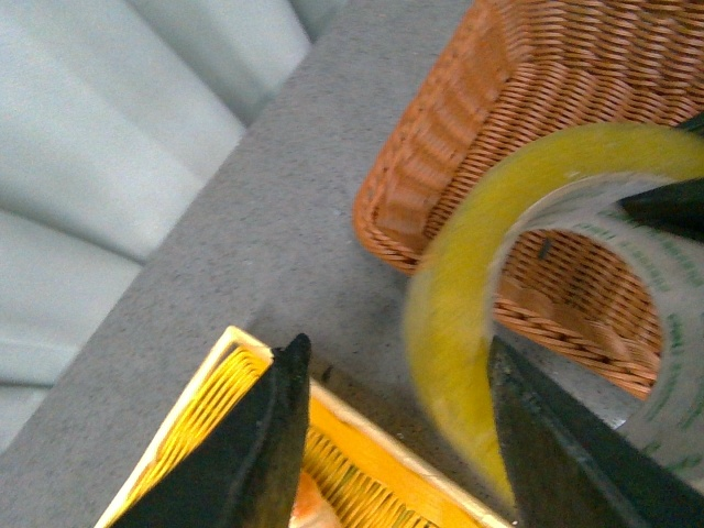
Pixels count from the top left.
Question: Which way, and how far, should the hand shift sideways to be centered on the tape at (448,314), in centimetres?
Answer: right 1.3 centimetres

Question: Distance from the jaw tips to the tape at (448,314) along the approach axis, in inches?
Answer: 0.3 inches

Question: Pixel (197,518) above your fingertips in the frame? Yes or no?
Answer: no

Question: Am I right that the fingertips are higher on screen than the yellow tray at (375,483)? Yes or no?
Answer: yes

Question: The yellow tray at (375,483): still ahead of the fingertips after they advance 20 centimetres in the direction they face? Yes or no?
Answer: no

